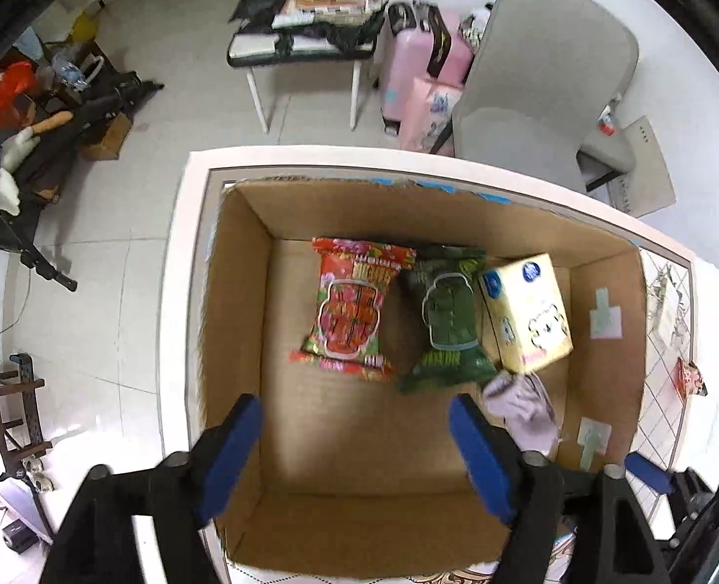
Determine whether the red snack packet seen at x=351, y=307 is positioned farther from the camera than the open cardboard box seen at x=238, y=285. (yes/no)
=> Yes
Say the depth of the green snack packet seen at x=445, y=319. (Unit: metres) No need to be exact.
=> 0.22 metres
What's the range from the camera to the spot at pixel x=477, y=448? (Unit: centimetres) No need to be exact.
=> 8 centimetres
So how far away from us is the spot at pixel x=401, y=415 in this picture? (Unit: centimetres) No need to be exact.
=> 26 centimetres
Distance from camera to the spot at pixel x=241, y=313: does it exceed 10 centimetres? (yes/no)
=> Yes
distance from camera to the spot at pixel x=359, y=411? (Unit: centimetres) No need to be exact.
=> 25 centimetres
